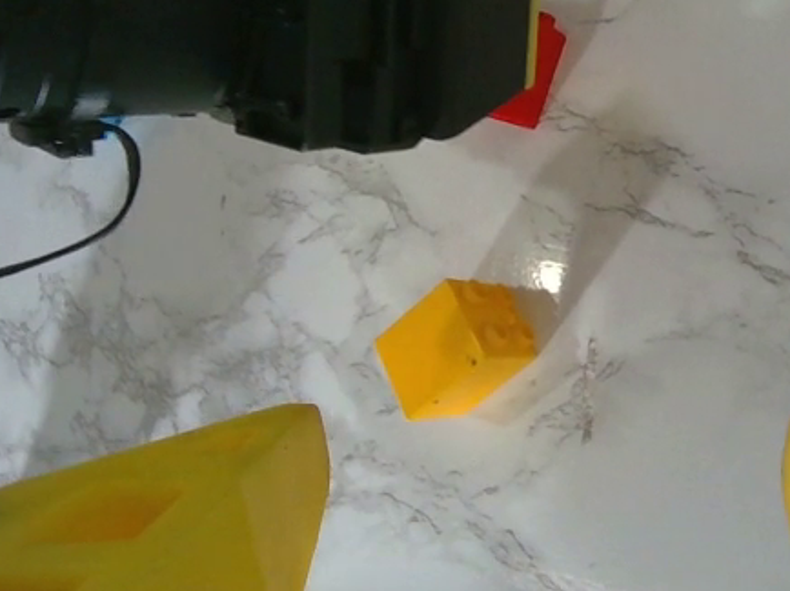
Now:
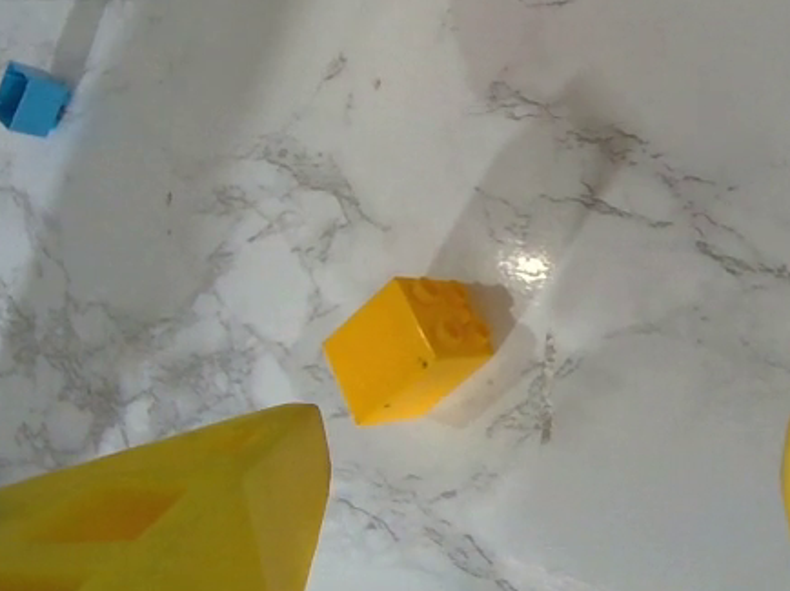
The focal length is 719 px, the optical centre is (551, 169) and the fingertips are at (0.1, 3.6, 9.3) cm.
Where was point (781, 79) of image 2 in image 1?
out of view
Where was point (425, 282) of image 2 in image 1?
[473, 285]
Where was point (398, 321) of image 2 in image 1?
[447, 321]
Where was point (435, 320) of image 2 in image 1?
[483, 321]
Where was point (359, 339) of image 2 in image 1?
[410, 337]
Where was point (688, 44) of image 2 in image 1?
[732, 62]
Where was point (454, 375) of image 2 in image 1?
[499, 374]
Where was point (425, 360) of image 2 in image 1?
[473, 359]
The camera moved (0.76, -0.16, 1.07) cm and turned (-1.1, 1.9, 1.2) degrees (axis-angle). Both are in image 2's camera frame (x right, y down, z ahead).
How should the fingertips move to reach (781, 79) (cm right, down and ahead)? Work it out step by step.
Same point in image 1: out of view, so can't triangulate
Estimated depth ≈ 21.2 cm
Right of the camera = (x − centre x) × depth ÷ focal length = (781 − 551) × 21.2 ÷ 719 = 6.8 cm
Down from the camera = (y − centre y) × depth ÷ focal length = (79 − 169) × 21.2 ÷ 719 = -2.7 cm
Offset = (right, down, depth) − fingertips = (6.8, -2.7, 21.2) − (0.1, 3.6, 9.3) = (6.7, -6.3, 11.9) cm
If I closed now, would that point be between the fingertips? no
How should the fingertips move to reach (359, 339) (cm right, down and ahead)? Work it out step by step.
Same point in image 1: (410, 337)
Lens distortion: small
Without the rotation = (410, 337) rotated by (1.1, -1.9, -1.2) degrees = (389, 327)
Disparity in x = 389 − 359 = 30 px
Pixels from centre = 389 − 551 = -162 px
Depth = (focal length × move right − pixels from centre × move ahead) ÷ disparity = (719 × 0.76 − (-162) × 1.07) ÷ 30 = (546.44 − (-173.34)) ÷ 30 = 719.78 ÷ 30 = 24.0 cm
Right of the camera = (x − centre x) × depth ÷ focal length = (359 − 551) × 24.0 ÷ 719 = -6.4 cm
Down from the camera = (y − centre y) × depth ÷ focal length = (339 − 169) × 24.0 ÷ 719 = 5.7 cm
Offset = (right, down, depth) − fingertips = (-6.4, 5.7, 24.0) − (0.1, 3.6, 9.3) = (-6.5, 2.1, 14.7) cm
If I closed now, would that point be between the fingertips? no
